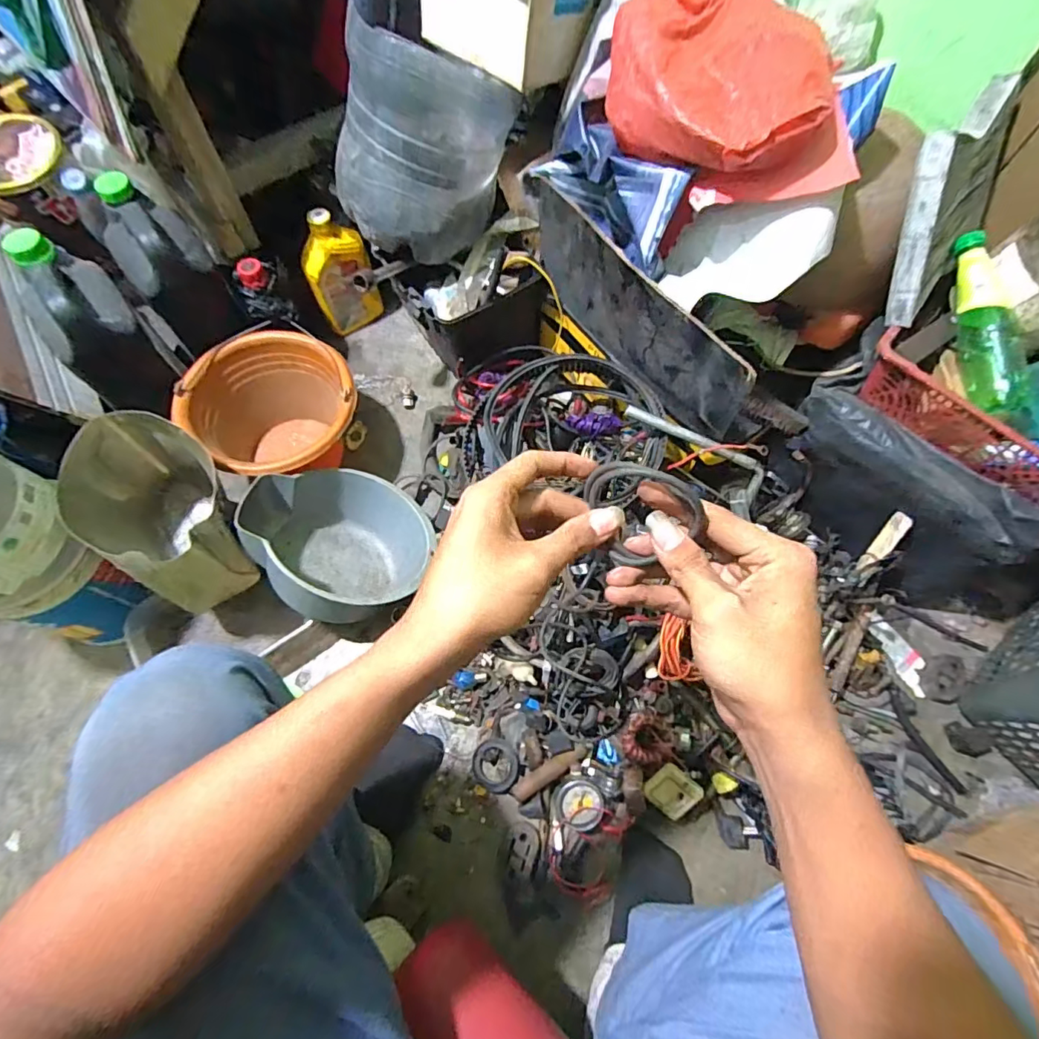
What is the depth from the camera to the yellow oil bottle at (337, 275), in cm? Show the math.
Edge pixels: (313, 209), (364, 327)
Actual size parallel to the image plane: about 23.7 cm
Size in the image = sqrt((364 - 313)^2 + (327 - 209)^2) = 129 px
Focal length: about 520 px
Depth = focal length * actual size / size in the image = 520 * 23.7 / 129 = 95.5 cm
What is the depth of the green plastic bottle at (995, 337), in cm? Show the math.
Edge pixels: (967, 233), (1003, 421)
Actual size parallel to the image plane: about 23.0 cm
Size in the image = sqrt((1003 - 967)^2 + (421 - 233)^2) = 191 px
Depth = focal length * actual size / size in the image = 520 * 23.0 / 191 = 62.6 cm
